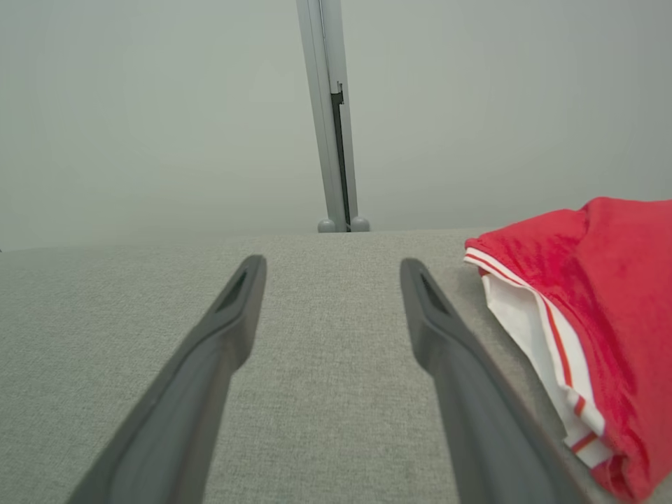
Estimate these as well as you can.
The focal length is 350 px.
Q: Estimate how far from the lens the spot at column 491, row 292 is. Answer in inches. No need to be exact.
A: About 10in from the camera.
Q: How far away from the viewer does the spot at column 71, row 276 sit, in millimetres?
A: Depth: 401mm.
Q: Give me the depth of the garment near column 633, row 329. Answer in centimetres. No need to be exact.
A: It's roughly 17cm from the lens.
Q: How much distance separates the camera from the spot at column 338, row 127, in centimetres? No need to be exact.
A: The spot at column 338, row 127 sits about 64cm away.
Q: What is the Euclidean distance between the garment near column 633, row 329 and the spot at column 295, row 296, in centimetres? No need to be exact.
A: About 23cm.
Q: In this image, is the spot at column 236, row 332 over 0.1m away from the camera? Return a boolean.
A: false
